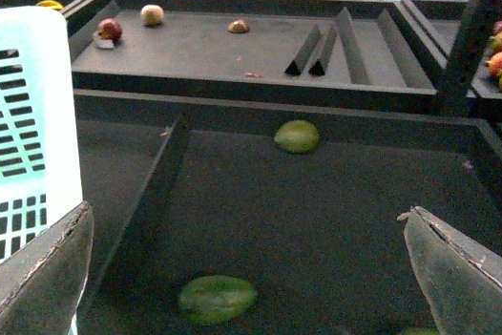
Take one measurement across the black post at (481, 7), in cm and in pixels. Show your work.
Real span ~ 4.9 cm
Edges: (468, 3), (496, 13)
Span in the image = sqrt((496 - 468)**2 + (13 - 3)**2) = 30 px
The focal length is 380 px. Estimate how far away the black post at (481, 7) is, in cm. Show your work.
Distance = focal length * real span / span in the image = 380 * 4.9 / 30 = 62.1 cm
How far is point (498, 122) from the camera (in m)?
0.788
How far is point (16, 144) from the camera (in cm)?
38.5
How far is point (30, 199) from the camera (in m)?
0.410
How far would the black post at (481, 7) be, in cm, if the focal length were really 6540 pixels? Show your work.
Distance = focal length * real span / span in the image = 6540 * 4.9 / 30 = 1068.2 cm
